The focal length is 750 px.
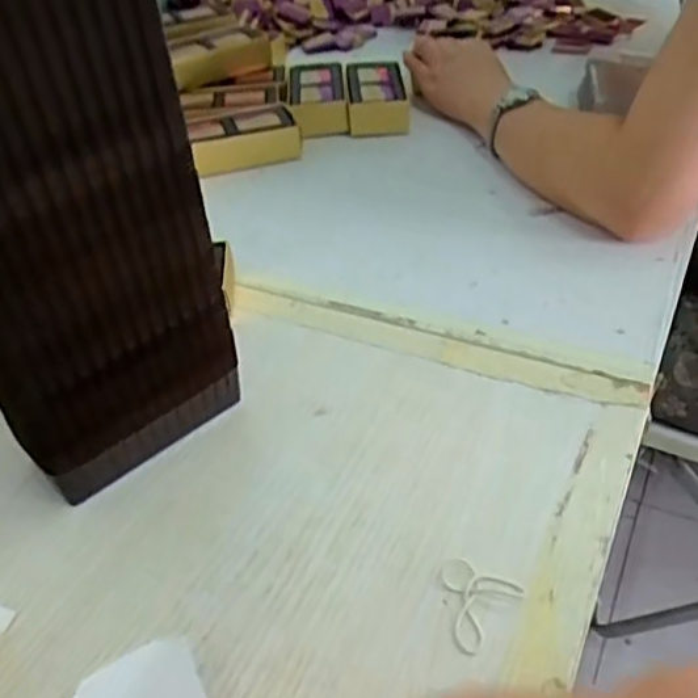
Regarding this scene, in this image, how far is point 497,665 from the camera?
0.30 metres

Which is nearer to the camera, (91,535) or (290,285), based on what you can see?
(91,535)

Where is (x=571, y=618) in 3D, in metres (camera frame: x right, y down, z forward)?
(0.093, 0.113, 0.313)

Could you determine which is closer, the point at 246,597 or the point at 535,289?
the point at 246,597

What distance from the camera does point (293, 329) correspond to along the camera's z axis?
18.99 inches

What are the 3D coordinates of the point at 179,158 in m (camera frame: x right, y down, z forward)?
(-0.074, -0.084, 0.326)

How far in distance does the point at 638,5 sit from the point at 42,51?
0.94 meters

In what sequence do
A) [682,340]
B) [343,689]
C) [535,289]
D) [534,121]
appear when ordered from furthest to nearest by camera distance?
[682,340] > [534,121] > [535,289] > [343,689]

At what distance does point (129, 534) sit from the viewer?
361mm

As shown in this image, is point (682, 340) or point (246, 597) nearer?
point (246, 597)

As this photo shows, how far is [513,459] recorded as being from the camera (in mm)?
385

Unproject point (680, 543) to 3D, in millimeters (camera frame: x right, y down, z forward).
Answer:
(526, 309, 1183)

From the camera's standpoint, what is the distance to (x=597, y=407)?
1.340 feet

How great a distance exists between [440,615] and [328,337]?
20.2 centimetres

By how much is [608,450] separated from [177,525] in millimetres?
220

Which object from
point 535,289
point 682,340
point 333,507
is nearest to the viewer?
point 333,507

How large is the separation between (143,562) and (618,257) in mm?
374

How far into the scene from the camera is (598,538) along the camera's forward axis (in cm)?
34.6

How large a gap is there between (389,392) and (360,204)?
0.718 ft

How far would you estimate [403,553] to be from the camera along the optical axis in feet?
1.14

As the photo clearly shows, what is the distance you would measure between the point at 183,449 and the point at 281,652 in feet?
0.45

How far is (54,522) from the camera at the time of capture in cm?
37.0

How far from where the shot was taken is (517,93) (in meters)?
0.62
